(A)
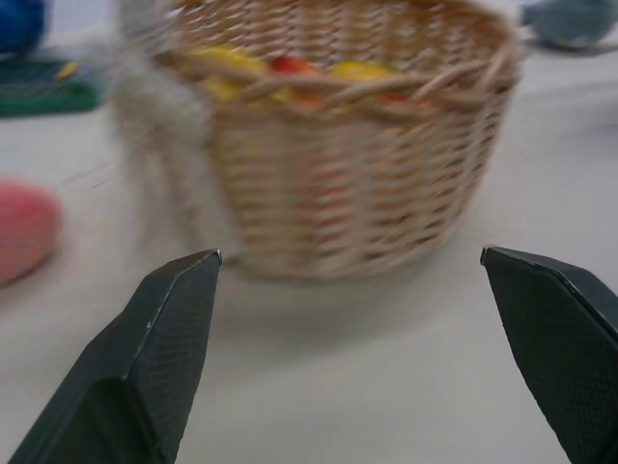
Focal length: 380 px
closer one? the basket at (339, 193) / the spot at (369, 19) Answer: basket at (339, 193)
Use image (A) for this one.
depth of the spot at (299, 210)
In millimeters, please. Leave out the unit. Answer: 156
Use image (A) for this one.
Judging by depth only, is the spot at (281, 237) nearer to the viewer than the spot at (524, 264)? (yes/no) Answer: no
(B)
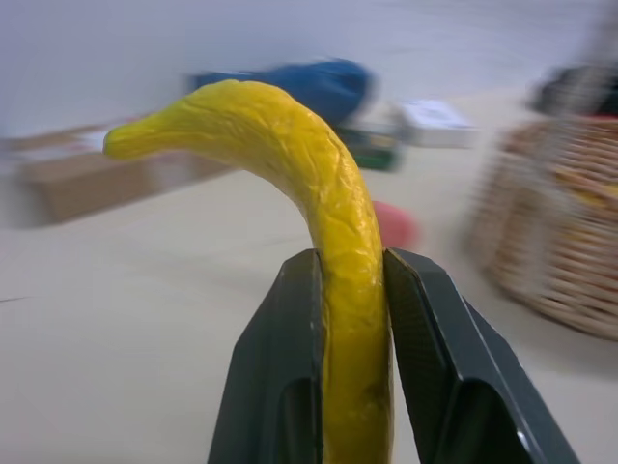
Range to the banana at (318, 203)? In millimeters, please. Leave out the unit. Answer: 96
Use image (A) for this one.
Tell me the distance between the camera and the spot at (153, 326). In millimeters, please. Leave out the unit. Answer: 62
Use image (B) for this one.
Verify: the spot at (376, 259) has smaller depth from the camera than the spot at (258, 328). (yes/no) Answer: no
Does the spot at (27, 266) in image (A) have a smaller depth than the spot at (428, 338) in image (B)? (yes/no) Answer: no
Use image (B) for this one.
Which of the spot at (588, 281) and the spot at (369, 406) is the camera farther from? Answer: spot at (588, 281)
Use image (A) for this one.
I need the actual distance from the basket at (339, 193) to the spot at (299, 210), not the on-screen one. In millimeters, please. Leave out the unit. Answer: 18
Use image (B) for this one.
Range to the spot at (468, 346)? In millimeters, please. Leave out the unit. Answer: 62
